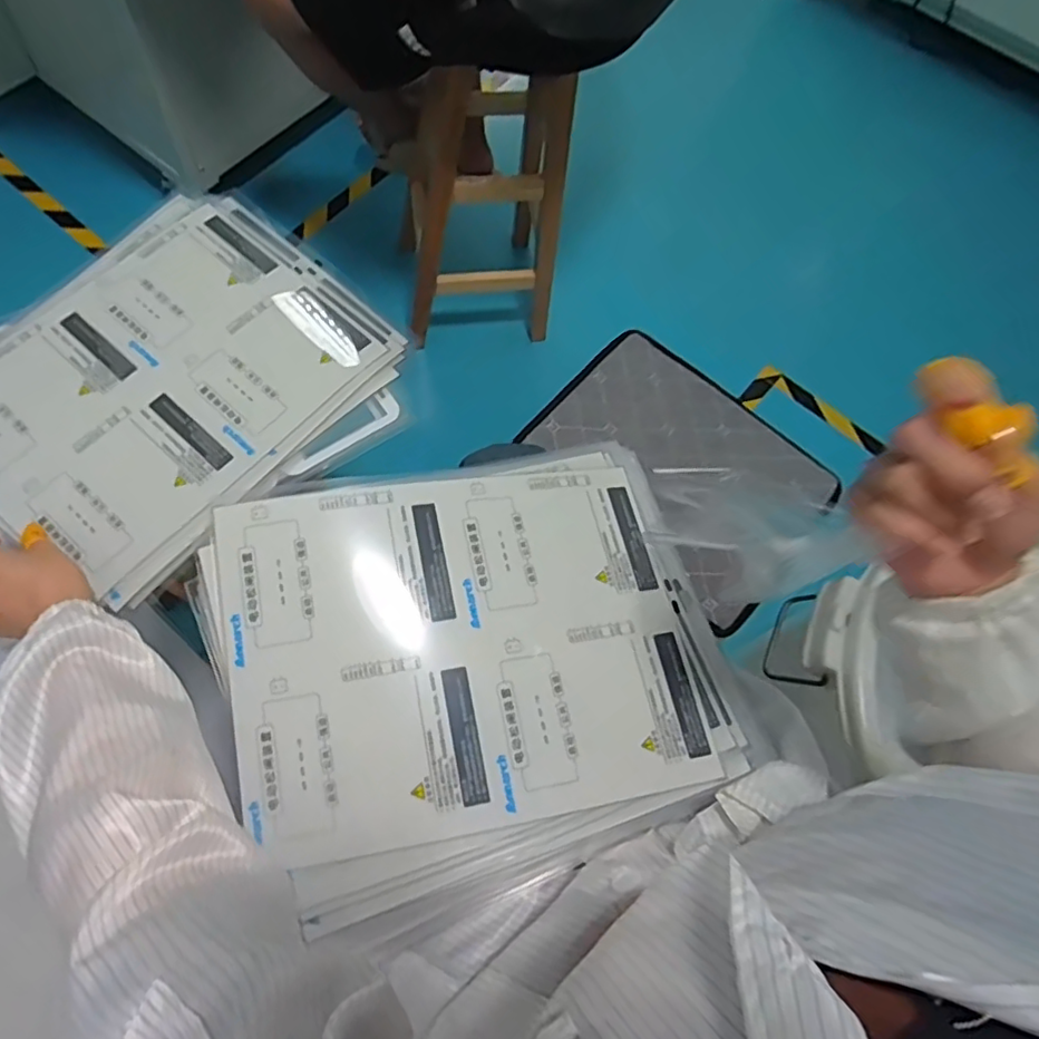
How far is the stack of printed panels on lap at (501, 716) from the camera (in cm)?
51.5
